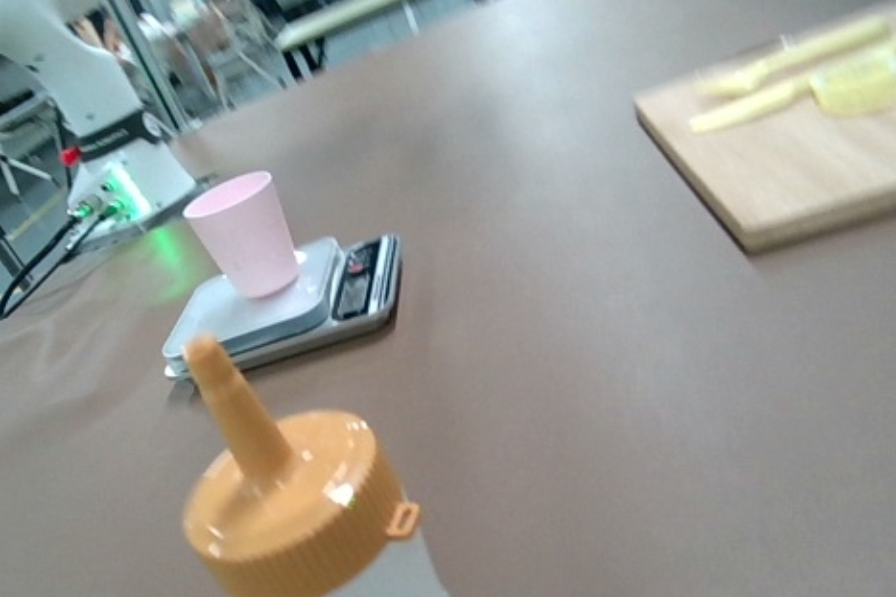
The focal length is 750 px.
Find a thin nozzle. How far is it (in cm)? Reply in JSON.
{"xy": [258, 444], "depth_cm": 17.5}
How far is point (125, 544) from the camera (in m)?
0.47
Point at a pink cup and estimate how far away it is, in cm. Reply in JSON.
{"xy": [240, 225], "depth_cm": 57.4}
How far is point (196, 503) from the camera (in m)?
0.18
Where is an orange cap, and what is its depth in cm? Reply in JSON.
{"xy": [290, 513], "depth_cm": 16.6}
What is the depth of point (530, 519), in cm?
35.8
